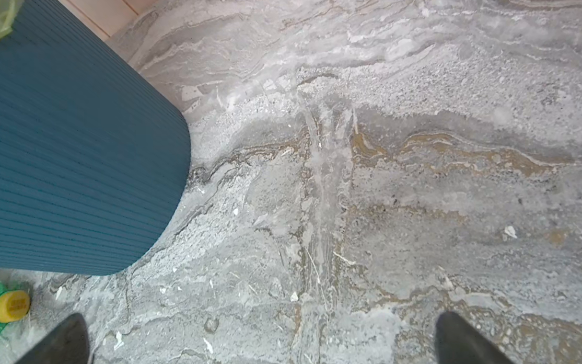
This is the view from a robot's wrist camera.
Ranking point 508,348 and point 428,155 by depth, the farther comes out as point 428,155.
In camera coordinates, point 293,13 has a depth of 36 cm.
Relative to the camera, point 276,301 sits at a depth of 27 cm.
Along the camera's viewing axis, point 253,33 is 38 cm out.
